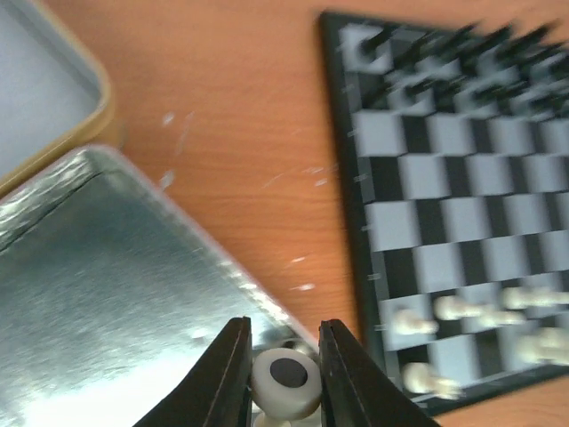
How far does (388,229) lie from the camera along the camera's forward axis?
23.3cm

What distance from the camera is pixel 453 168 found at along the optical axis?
0.259 m

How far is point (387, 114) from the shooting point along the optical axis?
0.248m

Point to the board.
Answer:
(462, 223)

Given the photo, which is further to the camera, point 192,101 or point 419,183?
point 419,183

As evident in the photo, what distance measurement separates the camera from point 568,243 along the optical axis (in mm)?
285

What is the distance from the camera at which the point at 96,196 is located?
0.191 m

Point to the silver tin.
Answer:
(108, 294)

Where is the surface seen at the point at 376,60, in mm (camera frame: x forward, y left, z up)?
(252, -69, 113)

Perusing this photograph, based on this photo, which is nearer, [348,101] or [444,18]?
[348,101]

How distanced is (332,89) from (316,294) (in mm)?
140

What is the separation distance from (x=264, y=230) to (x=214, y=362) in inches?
6.09

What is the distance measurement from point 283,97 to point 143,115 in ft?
0.305

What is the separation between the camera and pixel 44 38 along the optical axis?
0.628 feet

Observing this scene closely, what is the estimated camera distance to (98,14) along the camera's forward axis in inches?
8.26

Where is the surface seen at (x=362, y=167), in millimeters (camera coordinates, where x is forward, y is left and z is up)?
(234, -54, 31)

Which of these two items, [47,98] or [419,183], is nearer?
[47,98]

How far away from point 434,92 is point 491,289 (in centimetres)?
15.2

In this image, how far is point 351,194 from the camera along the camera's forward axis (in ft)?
0.750
